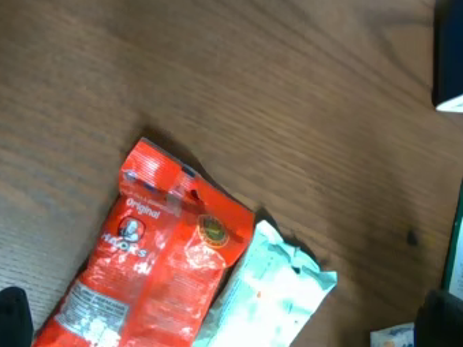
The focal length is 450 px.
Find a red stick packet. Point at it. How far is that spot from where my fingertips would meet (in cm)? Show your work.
Where the fingertips would meet: at (215, 313), depth ≈ 9.5 cm
Red stick packet: at (122, 331), depth ≈ 29.7 cm
Forward = object depth - fingertip depth = 29.7 - 9.5 = 20.2 cm
Right of the fingertips ≈ -6.5 cm
Down from the fingertips ≈ 8.3 cm
Straight-line distance = sqrt(forward^2 + right^2 + down^2) = sqrt(20.2^2 + (-6.5)^2 + 8.3^2) = 22.8 cm
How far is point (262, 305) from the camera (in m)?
0.34
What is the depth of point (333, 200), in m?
0.39
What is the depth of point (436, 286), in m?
0.42
